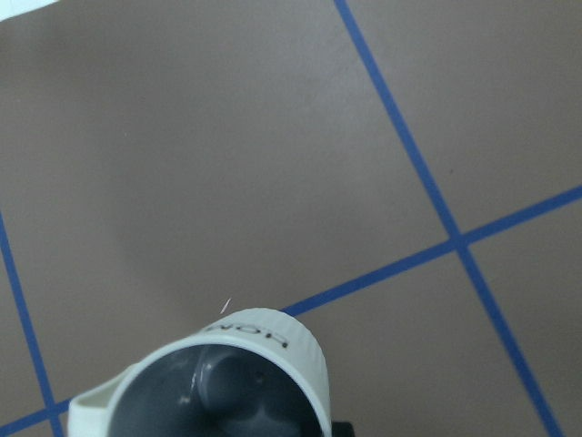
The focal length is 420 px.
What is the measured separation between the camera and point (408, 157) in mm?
362

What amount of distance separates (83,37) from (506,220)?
0.449m

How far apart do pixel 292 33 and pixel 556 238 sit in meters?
0.290

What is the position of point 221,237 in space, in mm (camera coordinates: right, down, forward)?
(-64, 18, 382)

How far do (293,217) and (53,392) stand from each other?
0.914ft

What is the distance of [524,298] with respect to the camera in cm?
32.9

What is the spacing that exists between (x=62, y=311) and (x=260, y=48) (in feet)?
1.034

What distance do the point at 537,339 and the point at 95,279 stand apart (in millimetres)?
386

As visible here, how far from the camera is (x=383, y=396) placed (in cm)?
33.8

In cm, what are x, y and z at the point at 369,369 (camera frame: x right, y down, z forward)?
(6.3, 12.4, 34.3)

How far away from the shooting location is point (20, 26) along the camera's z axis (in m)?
0.459

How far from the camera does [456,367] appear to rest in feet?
1.087

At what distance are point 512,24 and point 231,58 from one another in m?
0.253

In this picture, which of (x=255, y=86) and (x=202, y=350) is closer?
(x=202, y=350)

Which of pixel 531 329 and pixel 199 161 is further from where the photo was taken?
pixel 199 161

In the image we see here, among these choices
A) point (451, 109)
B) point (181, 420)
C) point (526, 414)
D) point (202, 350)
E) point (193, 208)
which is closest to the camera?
point (181, 420)

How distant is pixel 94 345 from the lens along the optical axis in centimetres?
39.1

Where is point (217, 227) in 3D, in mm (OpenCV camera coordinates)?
(-68, 9, 384)

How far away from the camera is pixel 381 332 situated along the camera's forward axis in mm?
345

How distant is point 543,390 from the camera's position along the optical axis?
318mm

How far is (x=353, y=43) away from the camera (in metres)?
0.385

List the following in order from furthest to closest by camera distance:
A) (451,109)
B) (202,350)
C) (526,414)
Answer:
(451,109) → (526,414) → (202,350)

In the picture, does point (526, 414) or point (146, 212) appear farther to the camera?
point (146, 212)
